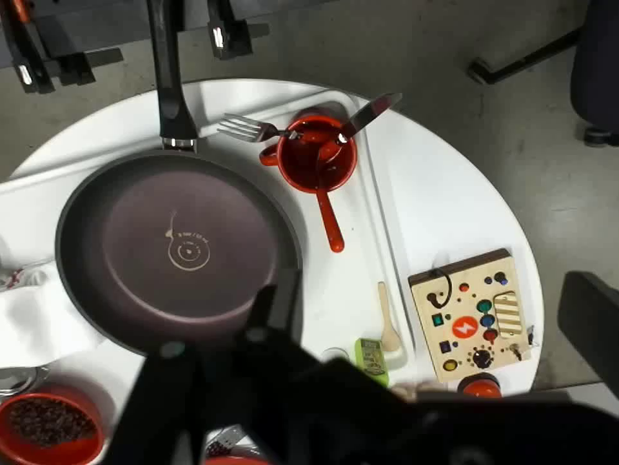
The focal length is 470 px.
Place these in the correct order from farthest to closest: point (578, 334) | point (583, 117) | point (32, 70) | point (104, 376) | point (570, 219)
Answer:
1. point (570, 219)
2. point (583, 117)
3. point (104, 376)
4. point (32, 70)
5. point (578, 334)

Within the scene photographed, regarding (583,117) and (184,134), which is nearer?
(184,134)

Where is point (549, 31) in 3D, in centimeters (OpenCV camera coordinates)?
(64.6, -54.0, 123.8)

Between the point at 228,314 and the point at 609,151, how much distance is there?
1.292 m

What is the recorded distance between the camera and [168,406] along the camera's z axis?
0.300 feet

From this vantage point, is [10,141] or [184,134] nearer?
[184,134]

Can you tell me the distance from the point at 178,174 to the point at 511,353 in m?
0.562

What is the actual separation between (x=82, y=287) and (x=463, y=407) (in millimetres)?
660

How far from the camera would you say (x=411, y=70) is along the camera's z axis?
128.2 centimetres

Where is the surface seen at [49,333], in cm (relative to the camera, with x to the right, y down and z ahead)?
(-36.3, 14.2, 68.9)

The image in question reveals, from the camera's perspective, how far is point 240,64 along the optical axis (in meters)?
1.272

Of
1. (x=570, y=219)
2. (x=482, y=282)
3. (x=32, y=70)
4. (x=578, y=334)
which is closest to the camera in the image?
(x=578, y=334)

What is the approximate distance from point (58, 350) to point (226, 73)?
2.760 feet

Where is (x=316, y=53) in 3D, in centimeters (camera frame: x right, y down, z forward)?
(2.0, -47.7, 126.1)

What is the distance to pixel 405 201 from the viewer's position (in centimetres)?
64.7

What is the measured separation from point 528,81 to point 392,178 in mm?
909

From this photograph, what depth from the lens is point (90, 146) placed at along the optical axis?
605 mm

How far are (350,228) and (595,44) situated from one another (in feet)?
1.915

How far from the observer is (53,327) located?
0.687 m

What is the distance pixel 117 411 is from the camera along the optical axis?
808 millimetres

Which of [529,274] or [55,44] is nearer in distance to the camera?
[55,44]

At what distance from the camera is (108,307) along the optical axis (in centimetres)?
67.6

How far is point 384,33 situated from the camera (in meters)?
1.239
